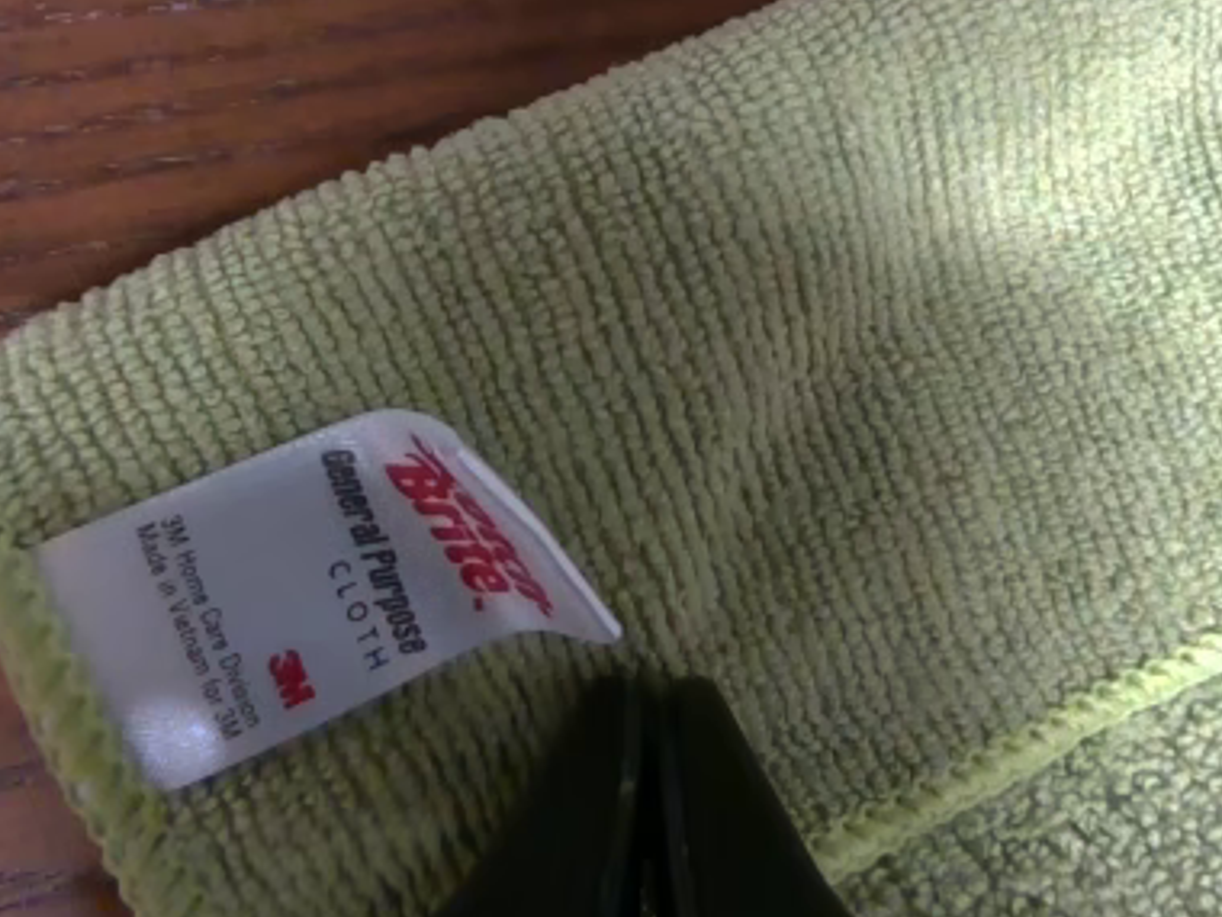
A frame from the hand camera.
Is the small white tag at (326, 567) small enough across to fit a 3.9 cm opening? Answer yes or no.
Yes.
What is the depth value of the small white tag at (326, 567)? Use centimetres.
8.8
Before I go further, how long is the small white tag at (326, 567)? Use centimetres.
3.8
